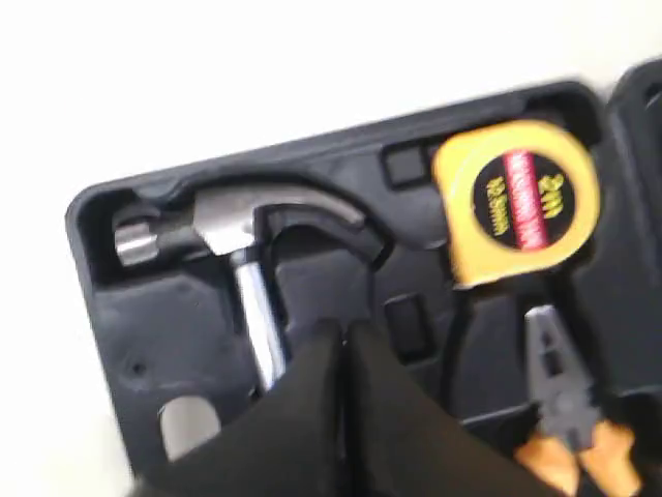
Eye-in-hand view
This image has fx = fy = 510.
The yellow tape measure is approximately 5.9 cm in width.
